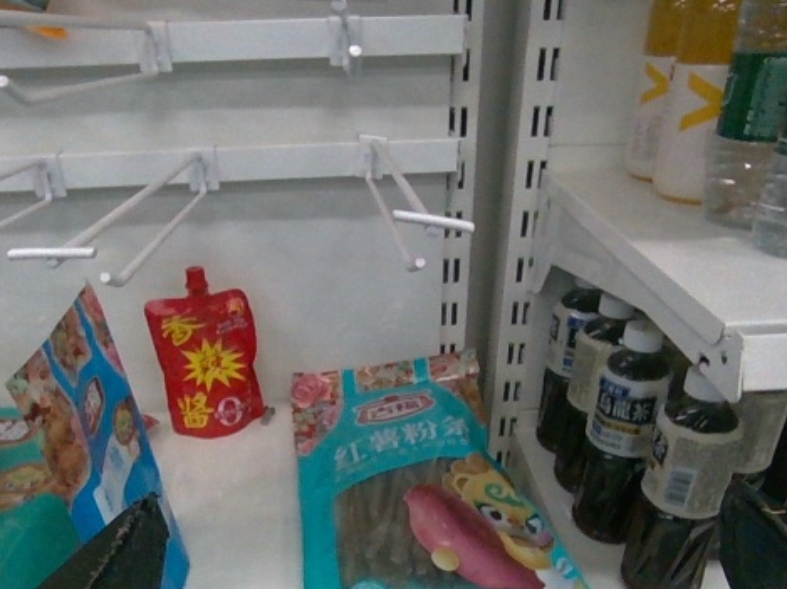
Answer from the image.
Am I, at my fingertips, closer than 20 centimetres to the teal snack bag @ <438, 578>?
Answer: nope
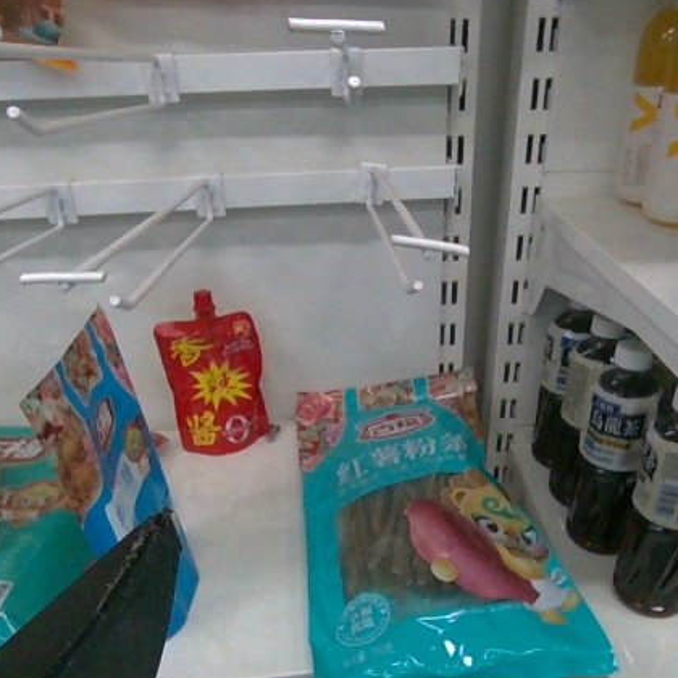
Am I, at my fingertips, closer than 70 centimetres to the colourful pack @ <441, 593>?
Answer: yep
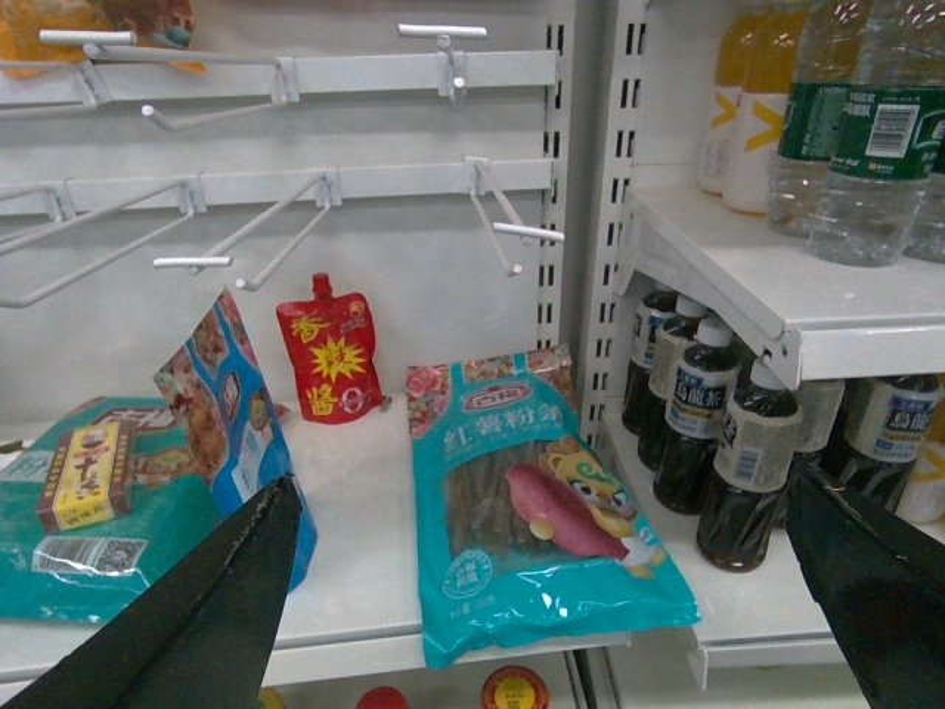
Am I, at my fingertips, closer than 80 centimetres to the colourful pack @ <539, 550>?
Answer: yep
